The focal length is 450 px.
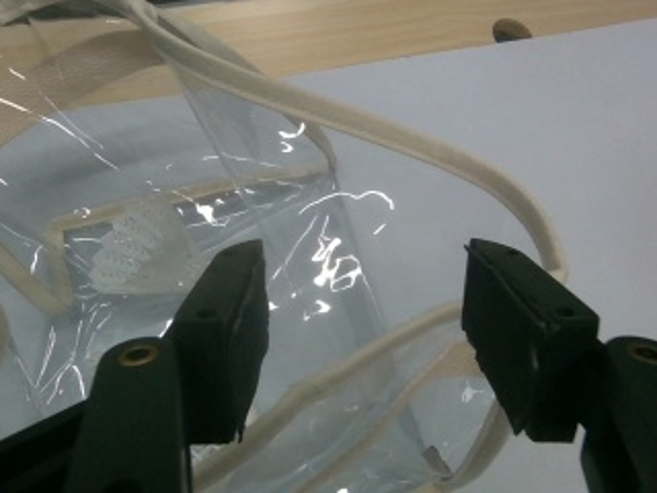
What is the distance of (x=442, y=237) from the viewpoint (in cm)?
35.9

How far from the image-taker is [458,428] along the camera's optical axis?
1.030ft

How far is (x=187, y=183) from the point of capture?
0.323 metres

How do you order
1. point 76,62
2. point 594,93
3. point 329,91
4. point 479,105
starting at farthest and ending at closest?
point 594,93, point 479,105, point 329,91, point 76,62

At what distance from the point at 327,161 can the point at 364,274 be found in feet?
0.309

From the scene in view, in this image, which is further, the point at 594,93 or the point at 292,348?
the point at 594,93

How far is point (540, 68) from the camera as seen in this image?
1.451 ft

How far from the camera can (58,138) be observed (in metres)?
0.312

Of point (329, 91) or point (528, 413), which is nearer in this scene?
point (528, 413)

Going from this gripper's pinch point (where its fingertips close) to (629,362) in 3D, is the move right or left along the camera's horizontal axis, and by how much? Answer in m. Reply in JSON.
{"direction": "right", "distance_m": 0.036}

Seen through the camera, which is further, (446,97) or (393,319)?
(446,97)

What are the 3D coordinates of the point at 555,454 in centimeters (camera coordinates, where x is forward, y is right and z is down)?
(32.3, 16.5, 15.2)

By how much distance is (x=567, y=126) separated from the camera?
0.426 metres

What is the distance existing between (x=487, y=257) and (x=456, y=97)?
35.1 cm

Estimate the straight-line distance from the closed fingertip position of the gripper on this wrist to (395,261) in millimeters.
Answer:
234

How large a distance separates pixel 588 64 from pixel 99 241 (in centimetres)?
48.8

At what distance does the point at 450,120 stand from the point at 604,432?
364 millimetres

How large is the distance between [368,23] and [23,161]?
0.326 m

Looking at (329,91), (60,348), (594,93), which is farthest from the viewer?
(594,93)

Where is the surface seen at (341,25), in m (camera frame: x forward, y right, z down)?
(0.429, 0.013, -0.213)

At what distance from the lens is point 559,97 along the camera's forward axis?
43.6 centimetres

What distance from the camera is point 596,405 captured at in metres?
0.070

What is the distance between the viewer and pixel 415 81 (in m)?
0.402

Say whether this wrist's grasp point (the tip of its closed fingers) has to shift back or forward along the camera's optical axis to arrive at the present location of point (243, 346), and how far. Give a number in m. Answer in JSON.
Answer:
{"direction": "back", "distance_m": 0.035}

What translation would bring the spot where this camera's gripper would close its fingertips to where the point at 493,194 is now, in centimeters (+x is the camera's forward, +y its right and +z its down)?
(7.1, 6.0, -2.9)

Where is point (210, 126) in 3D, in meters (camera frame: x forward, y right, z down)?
(0.342, -0.091, -0.093)

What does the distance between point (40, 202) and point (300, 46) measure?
0.255 metres
